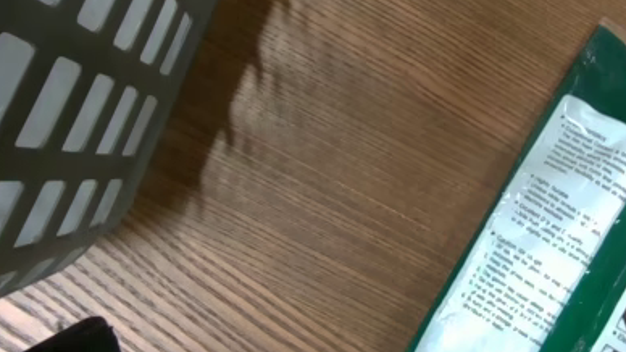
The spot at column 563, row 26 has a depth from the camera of 0.251 meters.
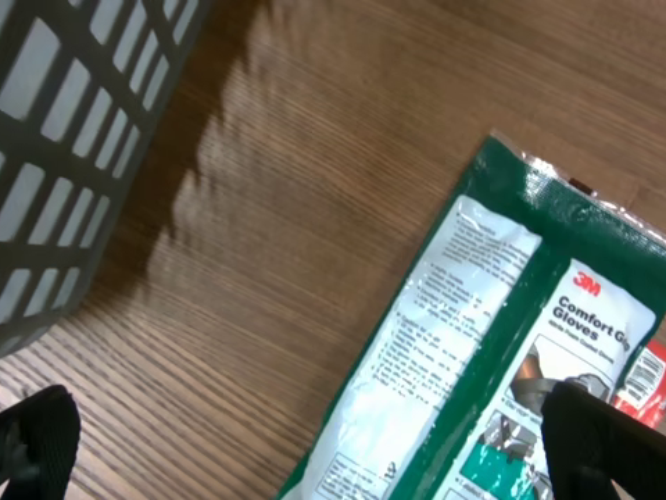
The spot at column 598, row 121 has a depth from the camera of 0.280 meters.
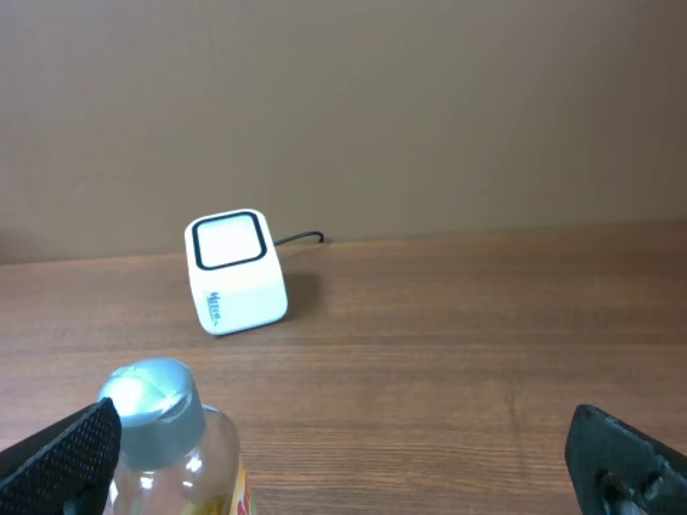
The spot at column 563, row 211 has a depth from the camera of 0.596 meters.
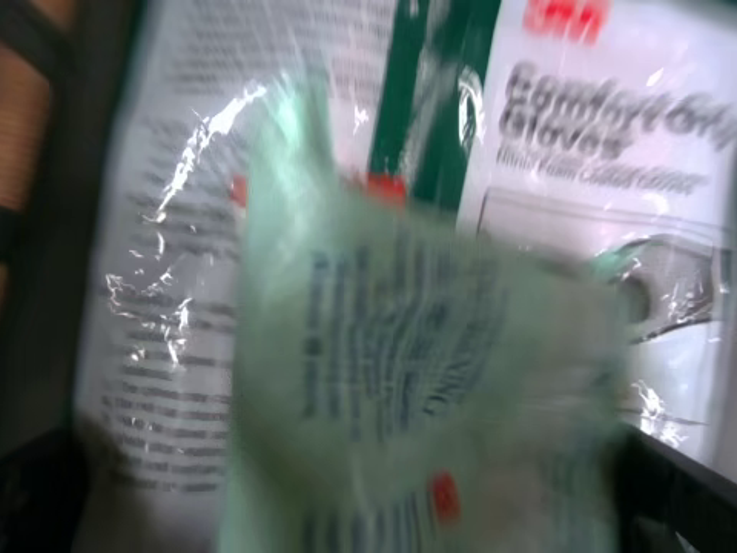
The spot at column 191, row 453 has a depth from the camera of 0.088 meters.
